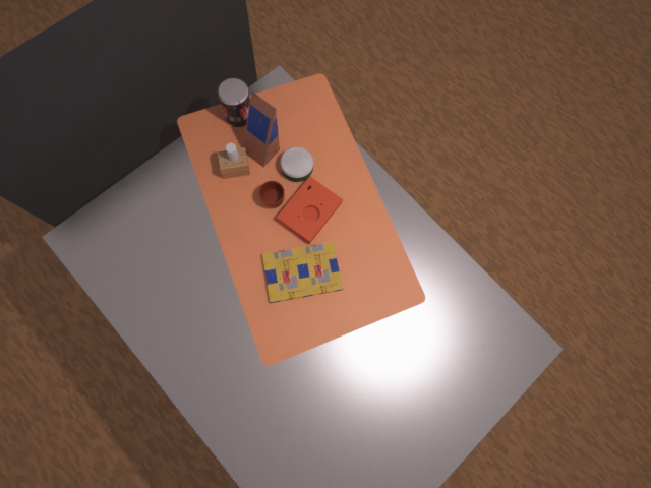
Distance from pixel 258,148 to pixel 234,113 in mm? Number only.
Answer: 105
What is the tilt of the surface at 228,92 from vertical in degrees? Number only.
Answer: 90
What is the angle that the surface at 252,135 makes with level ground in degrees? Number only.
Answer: 71
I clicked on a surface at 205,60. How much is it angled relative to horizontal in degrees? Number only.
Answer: 90
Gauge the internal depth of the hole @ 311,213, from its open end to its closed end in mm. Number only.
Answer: 11
